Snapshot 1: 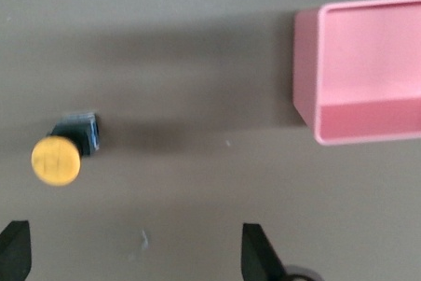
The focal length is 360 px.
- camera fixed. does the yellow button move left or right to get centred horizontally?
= right
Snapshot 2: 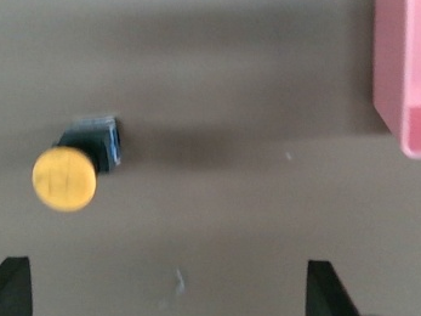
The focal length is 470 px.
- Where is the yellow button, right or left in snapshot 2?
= left
